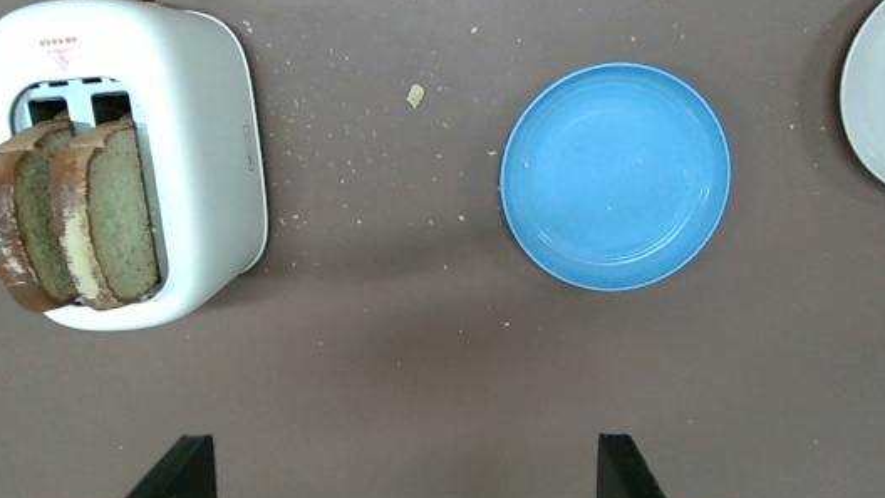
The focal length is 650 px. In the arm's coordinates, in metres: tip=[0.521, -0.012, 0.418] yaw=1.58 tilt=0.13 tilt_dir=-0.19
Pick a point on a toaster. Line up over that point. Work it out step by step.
Toaster: at (96, 61)
Going straight down, the gripper lands at: (449, 172)
Offset right in the picture ≈ -0.217 m
Offset up in the picture ≈ 0.101 m
Picture right, in the arm's axes = (cos(yaw), sin(yaw)) = (cos(1.58), sin(1.58)) = (-0.009, 1.000)
Picture up, in the arm's axes = (-sin(yaw), cos(yaw)) = (-1.000, -0.009)
Move = offset right × picture right + offset up × picture up = -0.217 × (-0.009, 1.000) + 0.101 × (-1.000, -0.009) = (-0.099, -0.218) m
New position = tip + move = (0.521, -0.012) + (-0.099, -0.218) = (0.422, -0.230) m
Distance to move = √((-0.099)² + (-0.218)²) = 0.239 m
Lined up before the move (within 0.02 m)? 0.239 ≥ 0.02, so no
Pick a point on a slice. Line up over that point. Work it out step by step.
Slice: at (99, 188)
Going straight down, the gripper lands at: (449, 172)
Offset right in the picture ≈ -0.194 m
Offset up in the picture ≈ 0.030 m (as if seen from straight overhead; perspective puts the point's pixel below the landing spot)
Picture right, in the arm's axes = (cos(yaw), sin(yaw)) = (cos(1.58), sin(1.58)) = (-0.009, 1.000)
Picture up, in the arm's axes = (-sin(yaw), cos(yaw)) = (-1.000, -0.009)
Move = offset right × picture right + offset up × picture up = -0.194 × (-0.009, 1.000) + 0.030 × (-1.000, -0.009) = (-0.028, -0.194) m
New position = tip + move = (0.521, -0.012) + (-0.028, -0.194) = (0.493, -0.206) m
Distance to move = √((-0.028)² + (-0.194)²) = 0.196 m
Lined up before the move (within 0.02 m)? 0.196 ≥ 0.02, so no
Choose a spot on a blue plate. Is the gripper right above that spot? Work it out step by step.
Blue plate: at (617, 158)
Going straight down, the gripper lands at: (449, 172)
Offset right in the picture ≈ 0.148 m
Offset up in the picture ≈ 0.012 m
Picture right, in the arm's axes = (cos(yaw), sin(yaw)) = (cos(1.58), sin(1.58)) = (-0.009, 1.000)
Picture up, in the arm's axes = (-sin(yaw), cos(yaw)) = (-1.000, -0.009)
Move = offset right × picture right + offset up × picture up = 0.148 × (-0.009, 1.000) + 0.012 × (-1.000, -0.009) = (-0.013, 0.148) m
New position = tip + move = (0.521, -0.012) + (-0.013, 0.148) = (0.508, 0.136) m
Distance to move = √((-0.013)² + 0.148²) = 0.149 m
Lined up (within 0.02 m)? 0.149 ≥ 0.02, so no
